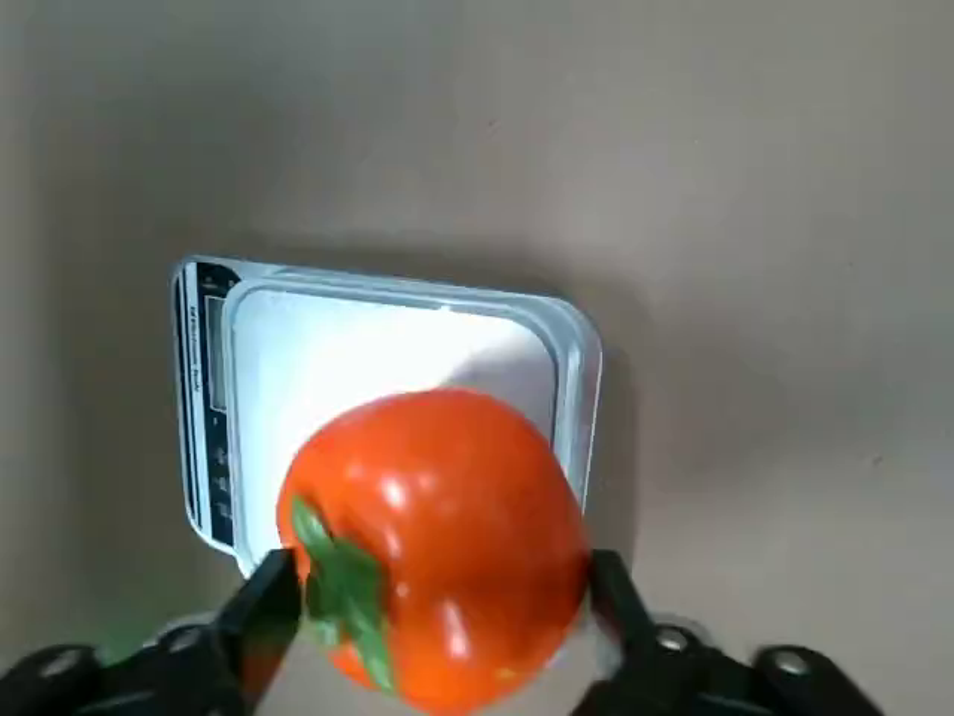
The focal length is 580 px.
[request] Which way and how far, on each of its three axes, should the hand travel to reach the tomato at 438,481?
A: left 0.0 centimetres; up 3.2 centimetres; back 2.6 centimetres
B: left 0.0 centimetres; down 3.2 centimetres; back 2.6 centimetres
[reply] A: left 0.0 centimetres; up 3.2 centimetres; back 2.6 centimetres
